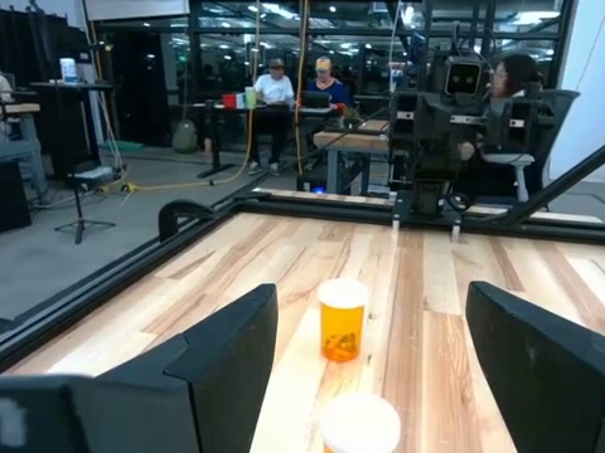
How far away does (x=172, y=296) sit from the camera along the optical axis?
0.50 meters

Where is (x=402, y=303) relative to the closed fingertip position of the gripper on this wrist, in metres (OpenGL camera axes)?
(0.102, -0.074, -0.379)

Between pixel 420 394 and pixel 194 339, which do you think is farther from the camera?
pixel 420 394

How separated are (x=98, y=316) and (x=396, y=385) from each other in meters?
0.32

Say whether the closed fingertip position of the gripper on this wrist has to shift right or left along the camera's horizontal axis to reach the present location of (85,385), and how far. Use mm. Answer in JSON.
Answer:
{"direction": "left", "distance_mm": 41}

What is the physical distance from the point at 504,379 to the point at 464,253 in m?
0.59

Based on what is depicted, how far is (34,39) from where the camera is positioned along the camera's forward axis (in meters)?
3.38

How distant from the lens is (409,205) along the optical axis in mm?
794

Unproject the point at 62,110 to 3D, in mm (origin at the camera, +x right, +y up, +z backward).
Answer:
(-1848, 903, -3328)

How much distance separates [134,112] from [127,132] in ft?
0.76

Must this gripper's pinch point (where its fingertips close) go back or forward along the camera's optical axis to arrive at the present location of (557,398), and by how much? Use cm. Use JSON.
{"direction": "back", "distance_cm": 4.3}

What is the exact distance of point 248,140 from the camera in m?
3.97

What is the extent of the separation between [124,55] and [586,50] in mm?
4393

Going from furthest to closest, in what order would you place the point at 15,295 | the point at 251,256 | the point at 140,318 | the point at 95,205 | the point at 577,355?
the point at 95,205 > the point at 15,295 > the point at 251,256 > the point at 140,318 > the point at 577,355

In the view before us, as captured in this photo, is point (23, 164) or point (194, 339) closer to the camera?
point (194, 339)

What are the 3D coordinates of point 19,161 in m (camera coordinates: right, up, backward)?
(-2.189, 0.504, -3.366)

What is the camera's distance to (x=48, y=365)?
0.38 metres

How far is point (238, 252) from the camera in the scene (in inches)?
24.90

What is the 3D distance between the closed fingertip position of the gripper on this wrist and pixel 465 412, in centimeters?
27.6

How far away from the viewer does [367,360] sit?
38.5 cm

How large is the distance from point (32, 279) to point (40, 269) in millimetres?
137

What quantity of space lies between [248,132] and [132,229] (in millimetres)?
1448

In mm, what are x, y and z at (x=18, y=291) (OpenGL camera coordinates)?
(-1520, -350, -2321)

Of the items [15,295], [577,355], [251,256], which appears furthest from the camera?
[15,295]

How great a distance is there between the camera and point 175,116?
4470 mm

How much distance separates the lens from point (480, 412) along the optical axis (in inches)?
12.63

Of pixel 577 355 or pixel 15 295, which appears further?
pixel 15 295
